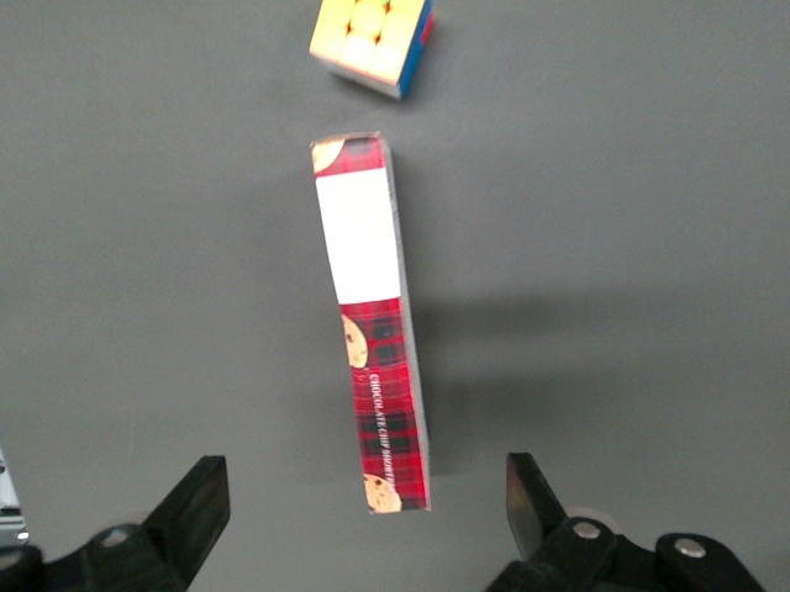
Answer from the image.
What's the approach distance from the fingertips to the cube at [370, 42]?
5.9 inches
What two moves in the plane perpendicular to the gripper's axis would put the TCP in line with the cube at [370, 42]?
0.1 inches to the left, 7.2 inches up
